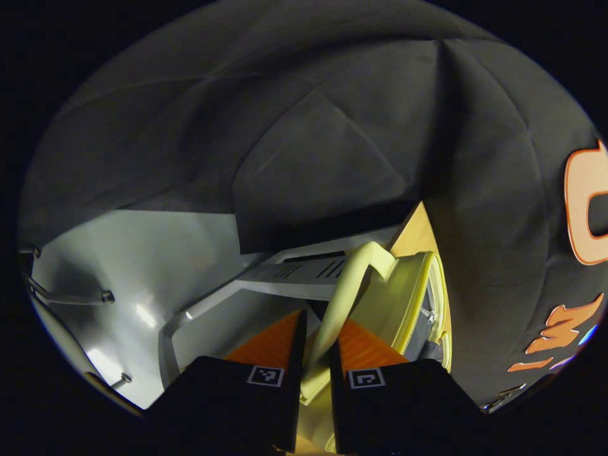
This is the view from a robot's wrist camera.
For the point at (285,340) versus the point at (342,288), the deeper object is the point at (342,288).
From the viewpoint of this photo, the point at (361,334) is 10.3 cm away.
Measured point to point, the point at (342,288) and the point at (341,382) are 6.7 cm apart.
